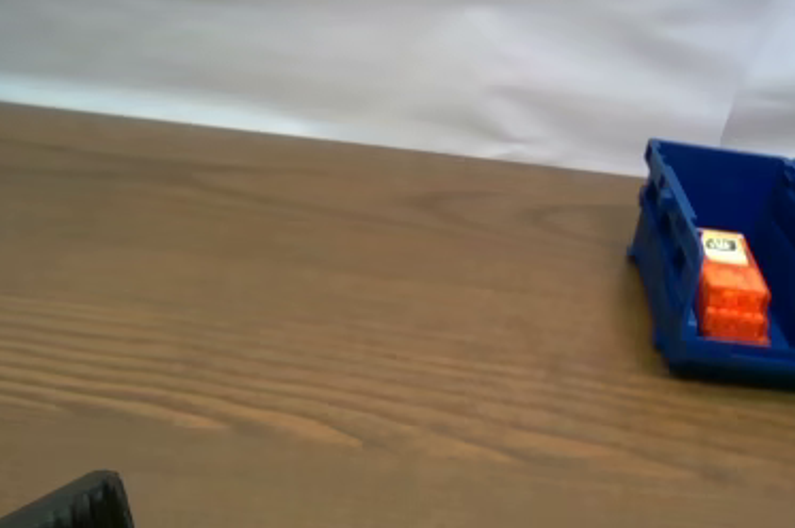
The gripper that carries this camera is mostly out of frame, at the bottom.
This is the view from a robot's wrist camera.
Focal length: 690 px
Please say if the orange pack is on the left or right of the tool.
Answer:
Right.
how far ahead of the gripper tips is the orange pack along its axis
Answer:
28.6 centimeters.
